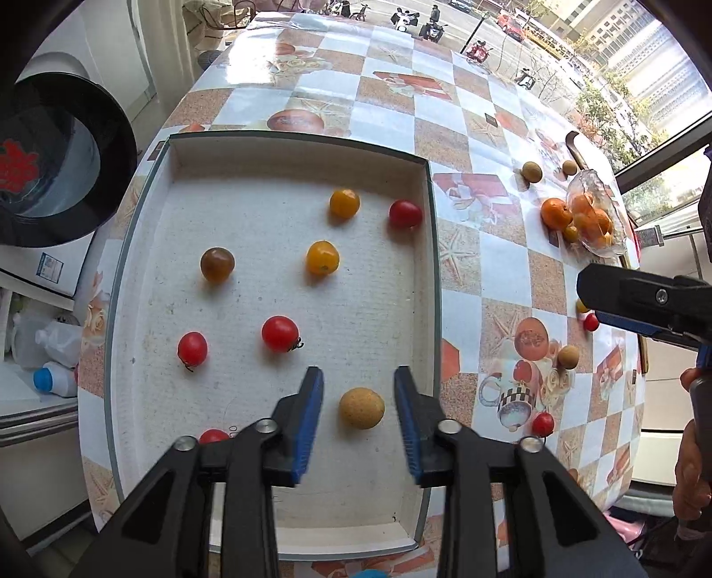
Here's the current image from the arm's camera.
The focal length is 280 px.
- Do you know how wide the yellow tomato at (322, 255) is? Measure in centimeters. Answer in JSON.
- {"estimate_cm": 2.1}
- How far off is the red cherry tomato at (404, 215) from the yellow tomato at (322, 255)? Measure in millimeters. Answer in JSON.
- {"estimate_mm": 69}
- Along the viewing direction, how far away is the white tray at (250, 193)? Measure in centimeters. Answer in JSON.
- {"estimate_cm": 18.4}
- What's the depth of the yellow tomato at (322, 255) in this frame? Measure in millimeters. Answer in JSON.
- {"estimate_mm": 169}
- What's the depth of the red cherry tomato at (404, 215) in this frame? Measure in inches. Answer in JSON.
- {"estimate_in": 7.6}
